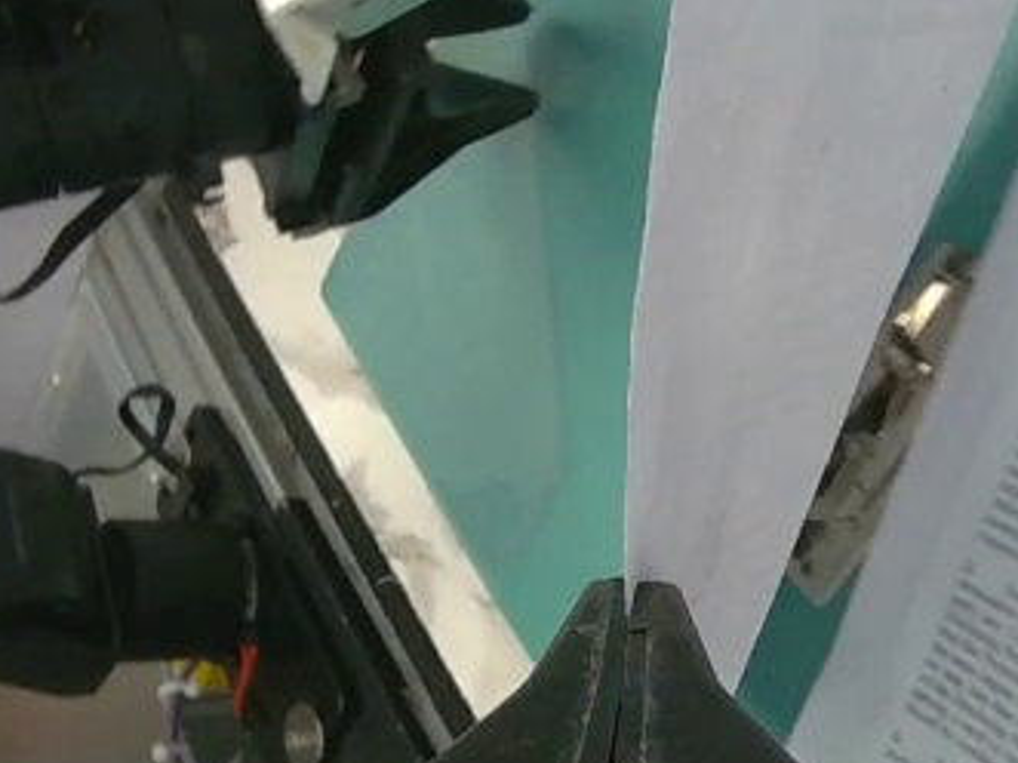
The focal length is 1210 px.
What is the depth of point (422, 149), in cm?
36.4
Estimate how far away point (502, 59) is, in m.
0.45
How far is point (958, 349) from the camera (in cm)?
30.3
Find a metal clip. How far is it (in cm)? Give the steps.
Position in the image: (911, 346)
Edges: (812, 597), (949, 248)
Size in pixels = √((949 − 812)² + (597 − 248)²) = 375 px
Physical size ≈ 10.0 cm
Depth = focal length × physical size ÷ size in pixels = 1210 × 10.0 ÷ 375 = 32.3 cm
